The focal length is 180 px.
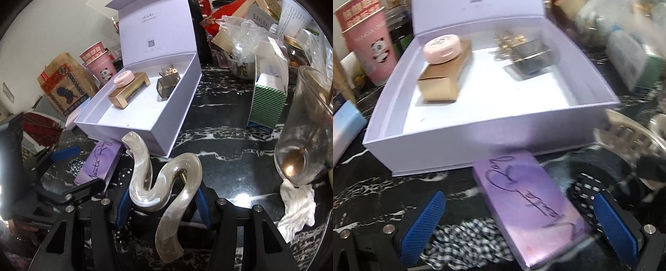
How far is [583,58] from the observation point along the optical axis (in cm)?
16.9

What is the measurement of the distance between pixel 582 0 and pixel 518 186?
35.7 cm

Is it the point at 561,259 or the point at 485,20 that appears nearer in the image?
the point at 561,259

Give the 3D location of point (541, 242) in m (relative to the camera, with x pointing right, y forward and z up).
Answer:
(0.023, 0.089, -0.062)

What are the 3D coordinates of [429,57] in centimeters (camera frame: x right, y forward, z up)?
(-8.9, 19.8, 9.6)

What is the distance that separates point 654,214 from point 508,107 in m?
0.200

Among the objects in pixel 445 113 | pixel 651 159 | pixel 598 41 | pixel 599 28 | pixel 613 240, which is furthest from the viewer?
pixel 598 41

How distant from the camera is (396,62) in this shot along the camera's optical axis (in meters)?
0.282

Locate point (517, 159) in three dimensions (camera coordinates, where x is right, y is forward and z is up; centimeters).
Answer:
(1.4, 14.4, -1.9)

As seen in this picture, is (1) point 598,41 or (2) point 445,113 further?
(1) point 598,41

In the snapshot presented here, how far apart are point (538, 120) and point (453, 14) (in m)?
0.245

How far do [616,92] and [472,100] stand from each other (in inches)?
7.97

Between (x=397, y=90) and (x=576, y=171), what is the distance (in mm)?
222

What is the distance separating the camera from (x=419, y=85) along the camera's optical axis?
0.197m

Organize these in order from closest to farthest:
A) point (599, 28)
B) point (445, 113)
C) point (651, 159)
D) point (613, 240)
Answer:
point (613, 240)
point (651, 159)
point (445, 113)
point (599, 28)

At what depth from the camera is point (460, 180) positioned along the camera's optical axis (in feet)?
0.528

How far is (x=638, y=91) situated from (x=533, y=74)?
171 mm

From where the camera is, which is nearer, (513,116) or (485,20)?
(513,116)

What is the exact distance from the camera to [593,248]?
0.111 metres

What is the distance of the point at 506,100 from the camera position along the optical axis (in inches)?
8.33

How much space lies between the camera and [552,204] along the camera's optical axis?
109 millimetres

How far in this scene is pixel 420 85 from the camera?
0.197m

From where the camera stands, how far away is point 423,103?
0.224 m
